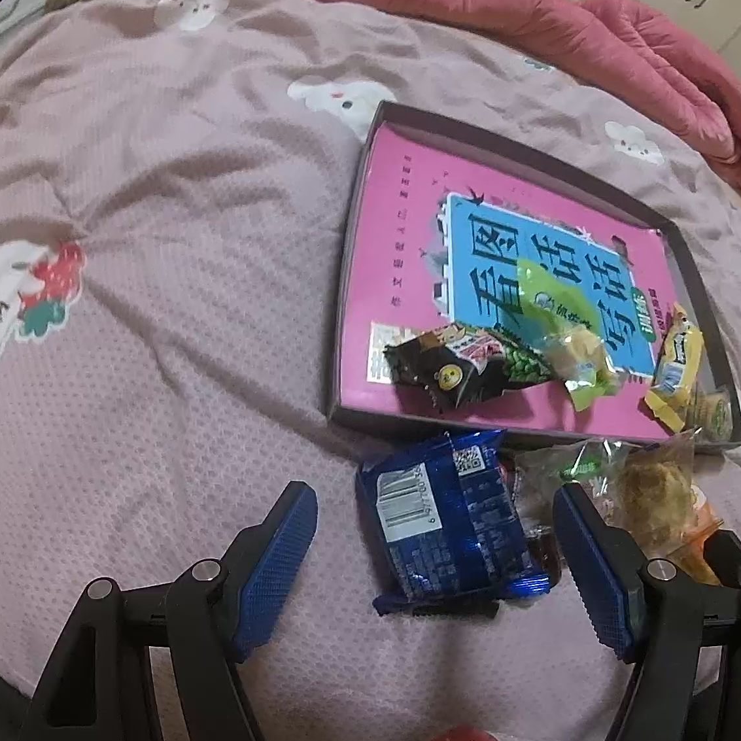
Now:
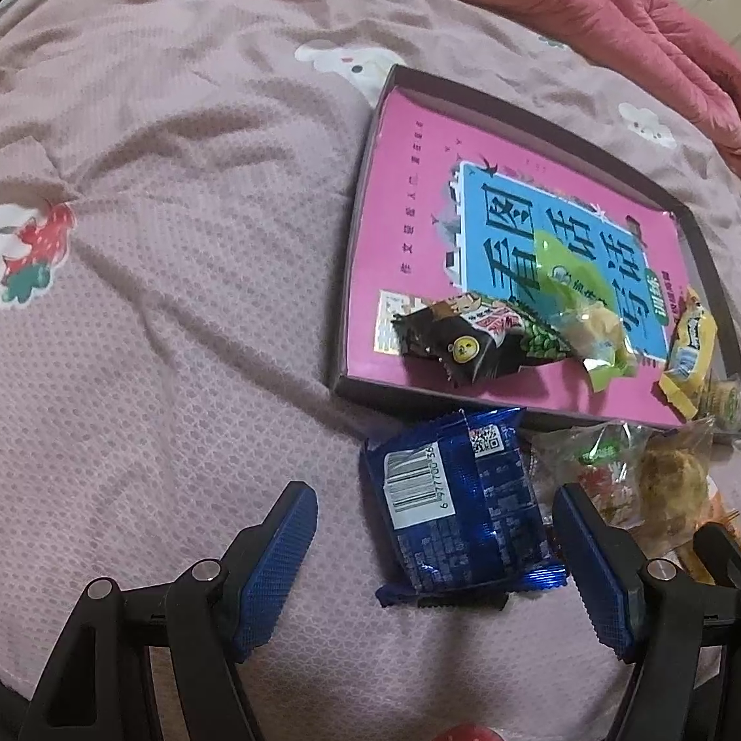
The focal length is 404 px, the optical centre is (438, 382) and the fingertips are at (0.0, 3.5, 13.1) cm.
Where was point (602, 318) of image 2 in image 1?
[584, 340]
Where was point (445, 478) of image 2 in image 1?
[432, 496]
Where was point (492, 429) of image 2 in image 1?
[474, 450]
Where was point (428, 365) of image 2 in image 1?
[416, 393]
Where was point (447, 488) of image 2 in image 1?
[434, 504]
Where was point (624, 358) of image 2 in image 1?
[607, 378]
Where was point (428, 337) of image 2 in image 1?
[416, 366]
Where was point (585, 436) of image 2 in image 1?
[567, 453]
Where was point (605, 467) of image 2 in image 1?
[586, 482]
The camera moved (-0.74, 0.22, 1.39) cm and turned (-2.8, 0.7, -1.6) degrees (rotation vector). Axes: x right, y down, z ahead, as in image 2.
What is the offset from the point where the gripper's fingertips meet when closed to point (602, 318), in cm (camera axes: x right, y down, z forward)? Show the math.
Match in image 1: (584, 340)
Lens distortion: too large to triangulate
Depth by eye ≈ 19.7 cm
Right of the camera ≈ 8.6 cm
Down from the camera ≈ -3.4 cm
From the fingertips = (right, down, depth) - fingertips = (8.6, -3.4, 19.7) - (0.0, 3.5, 13.1) = (8.6, -6.9, 6.6) cm
Would the fingertips close on that exact spot? no
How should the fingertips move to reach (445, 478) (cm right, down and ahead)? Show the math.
Match in image 1: (432, 496)
Lens distortion: small
With the camera's turn undone = (432, 496) rotated by (2.8, -0.7, 1.6) degrees = (424, 475)
Disparity in x = 424 - 445 = -21 px
Pixels from centre = 424 - 438 = -14 px
Depth = (focal length * move right - pixels from centre * move ahead) / disparity = (404 * (-0.74) - (-14) * 1.39) / (-21) = (-298.96 - (-19.46)) / (-21) = -279.5 / (-21) = 13.3 cm
Right of the camera = (x - centre x) * depth / focal length = (445 - 438) * 13.3 / 404 = 0.2 cm
Down from the camera = (y - centre y) * depth / focal length = (478 - 382) * 13.3 / 404 = 3.2 cm
From the fingertips = (right, down, depth) - fingertips = (0.2, 3.2, 13.3) - (0.0, 3.5, 13.1) = (0.2, -0.3, 0.2) cm
Would the fingertips close on that exact spot? yes
